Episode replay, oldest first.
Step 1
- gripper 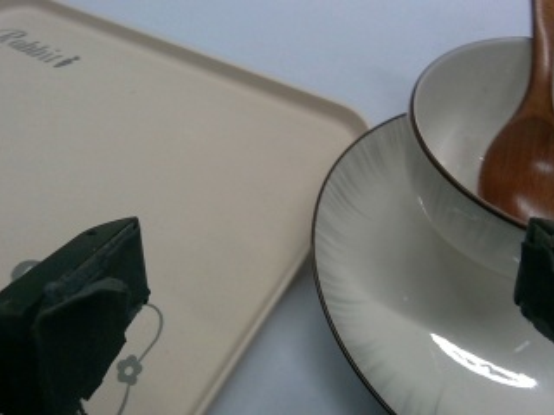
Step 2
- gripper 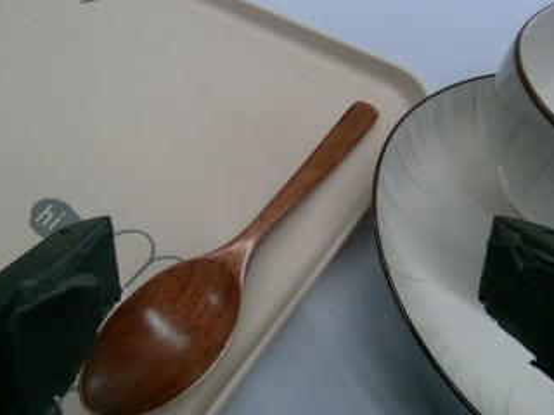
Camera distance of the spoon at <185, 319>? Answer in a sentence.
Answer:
That's 13.5 centimetres.
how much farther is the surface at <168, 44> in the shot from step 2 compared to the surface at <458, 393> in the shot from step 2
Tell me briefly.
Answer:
About 13.5 centimetres further away.
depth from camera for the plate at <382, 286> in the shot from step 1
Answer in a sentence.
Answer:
That's 17.4 centimetres.
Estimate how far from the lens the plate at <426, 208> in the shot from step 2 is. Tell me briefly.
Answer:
17.2 centimetres from the camera.
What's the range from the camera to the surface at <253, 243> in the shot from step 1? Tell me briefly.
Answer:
Estimated at 20.1 centimetres.
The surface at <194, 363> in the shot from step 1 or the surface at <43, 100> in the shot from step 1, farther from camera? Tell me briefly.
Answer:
The surface at <43, 100> in the shot from step 1.
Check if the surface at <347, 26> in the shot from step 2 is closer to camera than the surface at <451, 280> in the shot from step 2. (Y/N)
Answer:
N.
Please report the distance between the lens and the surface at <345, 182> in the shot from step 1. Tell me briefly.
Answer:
Roughly 18.9 centimetres.
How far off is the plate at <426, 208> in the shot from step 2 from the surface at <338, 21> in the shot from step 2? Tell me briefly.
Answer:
About 16.2 centimetres.
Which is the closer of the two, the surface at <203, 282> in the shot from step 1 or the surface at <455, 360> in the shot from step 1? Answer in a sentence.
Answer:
The surface at <455, 360> in the shot from step 1 is closest.
